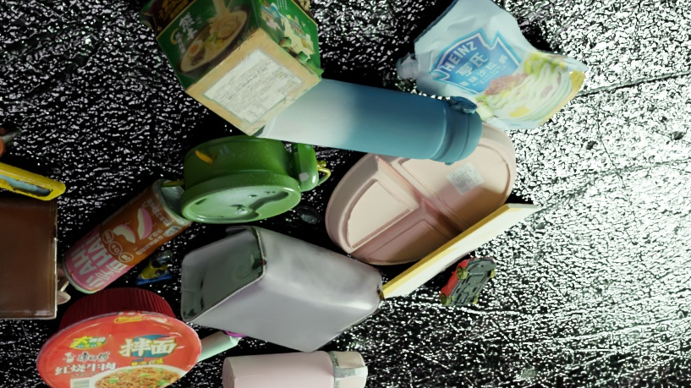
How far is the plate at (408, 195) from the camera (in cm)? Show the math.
Edges: (324, 219), (516, 171)
Real size across the line of sight: about 22.4 cm
Size in the image = sqrt((516 - 324)^2 + (219 - 171)^2) = 198 px
Focal length: about 780 px
Distance = focal length * real size / size in the image = 780 * 22.4 / 198 = 88.2 cm
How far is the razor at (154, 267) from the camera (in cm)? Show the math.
Edges: (136, 276), (172, 276)
Real size across the line of sight: about 3.9 cm
Size in the image = 172 - 136 = 36 px
Distance = focal length * real size / size in the image = 780 * 3.9 / 36 = 84.5 cm
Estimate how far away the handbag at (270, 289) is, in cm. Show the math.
Edges: (182, 262), (376, 311)
Real size across the line of sight: about 22.9 cm
Size in the image = sqrt((376 - 182)^2 + (311 - 262)^2) = 200 px
Distance = focal length * real size / size in the image = 780 * 22.9 / 200 = 89.3 cm
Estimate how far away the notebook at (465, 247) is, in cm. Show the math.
Edges: (382, 297), (526, 203)
Real size across the line of sight: about 20.9 cm
Size in the image = sqrt((526 - 382)^2 + (297 - 203)^2) = 172 px
Distance = focal length * real size / size in the image = 780 * 20.9 / 172 = 94.8 cm
